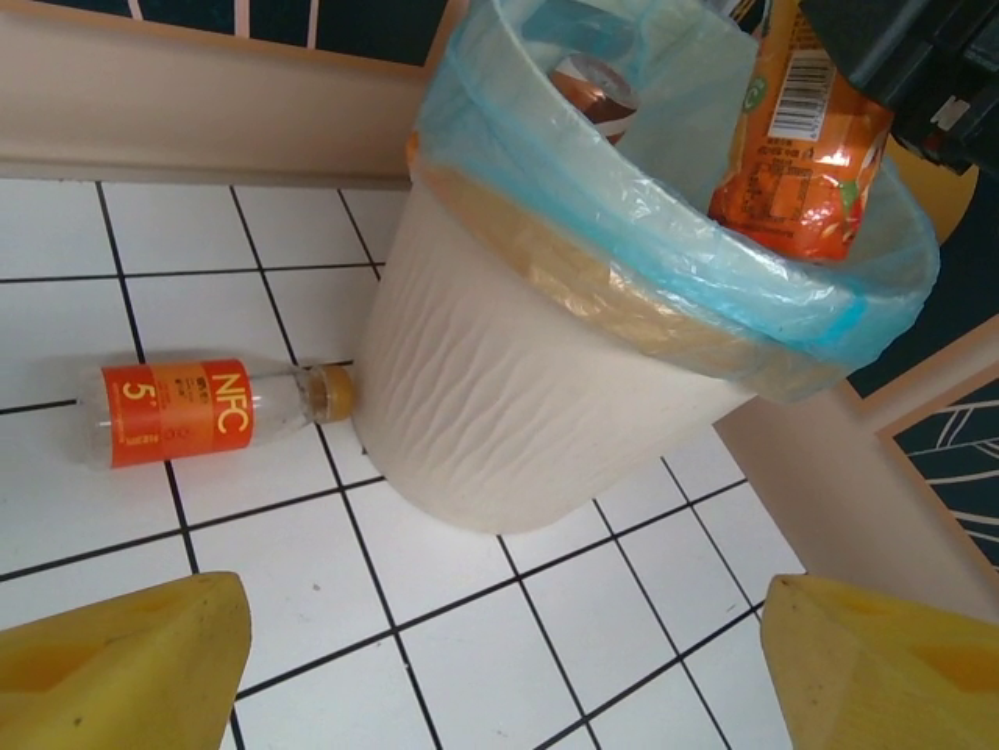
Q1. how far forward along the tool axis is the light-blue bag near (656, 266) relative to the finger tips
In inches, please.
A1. 6.0

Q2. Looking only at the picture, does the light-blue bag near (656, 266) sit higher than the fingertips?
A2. yes

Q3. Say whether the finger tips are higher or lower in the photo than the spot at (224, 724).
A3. higher

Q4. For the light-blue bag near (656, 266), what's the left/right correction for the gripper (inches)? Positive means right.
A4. 2.2

